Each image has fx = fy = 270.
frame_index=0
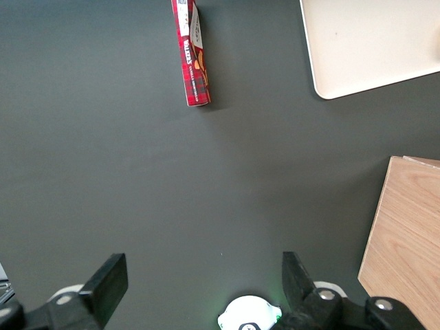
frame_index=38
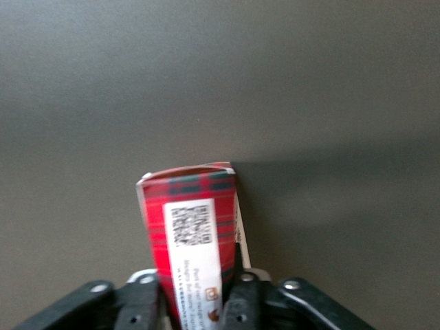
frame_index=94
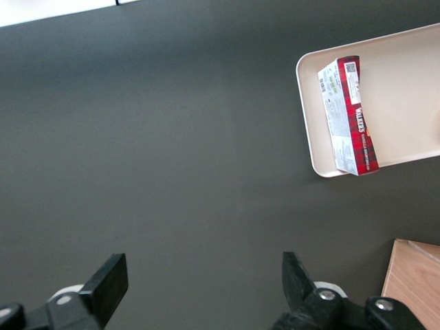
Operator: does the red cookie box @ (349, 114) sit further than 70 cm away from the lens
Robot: No
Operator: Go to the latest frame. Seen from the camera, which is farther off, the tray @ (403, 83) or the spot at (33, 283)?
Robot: spot at (33, 283)
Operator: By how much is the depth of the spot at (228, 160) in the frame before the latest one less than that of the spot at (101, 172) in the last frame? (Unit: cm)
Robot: 39.7
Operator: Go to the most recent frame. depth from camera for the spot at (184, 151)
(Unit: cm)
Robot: 59.5
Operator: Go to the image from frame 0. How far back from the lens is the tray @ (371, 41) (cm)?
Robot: 58.4
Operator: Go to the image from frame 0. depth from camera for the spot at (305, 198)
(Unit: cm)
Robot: 67.8
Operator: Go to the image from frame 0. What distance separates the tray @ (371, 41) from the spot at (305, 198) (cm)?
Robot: 38.8
